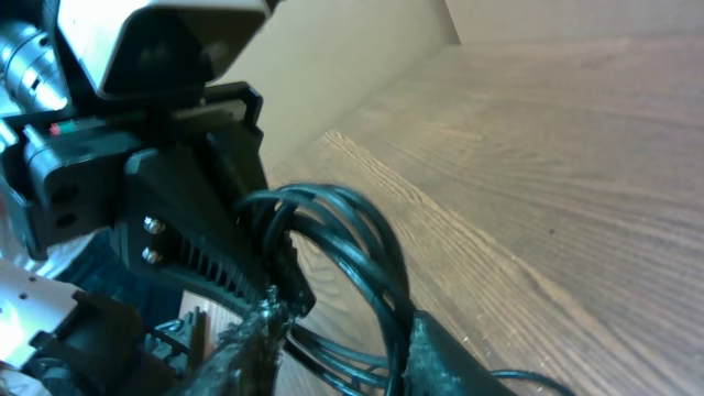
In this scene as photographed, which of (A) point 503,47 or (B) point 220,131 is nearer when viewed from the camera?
(B) point 220,131

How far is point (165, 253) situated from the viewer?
14.4 centimetres

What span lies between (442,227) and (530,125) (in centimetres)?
19.5

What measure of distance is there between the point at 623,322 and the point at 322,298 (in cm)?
28.9

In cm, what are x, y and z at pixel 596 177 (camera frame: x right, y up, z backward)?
(24.3, 1.8, -34.7)

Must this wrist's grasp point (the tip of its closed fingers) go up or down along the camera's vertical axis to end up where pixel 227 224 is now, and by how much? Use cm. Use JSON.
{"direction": "up", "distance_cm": 2.4}

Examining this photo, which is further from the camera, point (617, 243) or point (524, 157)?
point (524, 157)

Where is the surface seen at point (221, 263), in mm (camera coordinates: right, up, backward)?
(-46, -24, -128)

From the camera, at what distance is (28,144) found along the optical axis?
0.108 meters

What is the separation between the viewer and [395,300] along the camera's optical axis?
102mm

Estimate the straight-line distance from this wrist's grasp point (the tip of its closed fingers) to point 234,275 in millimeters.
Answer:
54

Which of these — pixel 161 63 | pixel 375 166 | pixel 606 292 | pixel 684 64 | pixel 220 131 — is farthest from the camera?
pixel 375 166

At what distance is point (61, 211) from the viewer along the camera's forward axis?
11.7 cm

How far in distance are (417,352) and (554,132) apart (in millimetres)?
437

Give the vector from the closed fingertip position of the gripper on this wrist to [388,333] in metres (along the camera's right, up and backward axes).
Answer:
(0.012, -0.006, -0.011)

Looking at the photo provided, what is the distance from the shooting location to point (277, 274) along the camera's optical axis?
0.445 ft

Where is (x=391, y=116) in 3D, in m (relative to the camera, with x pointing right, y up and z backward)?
(0.090, 0.172, -0.766)

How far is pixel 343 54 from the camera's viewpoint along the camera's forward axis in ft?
2.906

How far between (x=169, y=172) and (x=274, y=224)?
3.9 cm

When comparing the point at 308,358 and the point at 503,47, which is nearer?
the point at 308,358

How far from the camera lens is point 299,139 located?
91.6 centimetres

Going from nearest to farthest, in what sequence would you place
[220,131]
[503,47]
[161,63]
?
1. [161,63]
2. [220,131]
3. [503,47]

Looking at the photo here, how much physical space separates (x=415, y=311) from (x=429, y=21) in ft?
3.199

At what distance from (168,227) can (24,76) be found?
0.089m

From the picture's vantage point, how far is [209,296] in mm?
145

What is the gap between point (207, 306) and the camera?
56.2 centimetres

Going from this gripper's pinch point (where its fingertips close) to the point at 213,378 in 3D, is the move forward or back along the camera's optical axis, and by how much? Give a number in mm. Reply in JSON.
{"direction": "back", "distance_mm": 36}
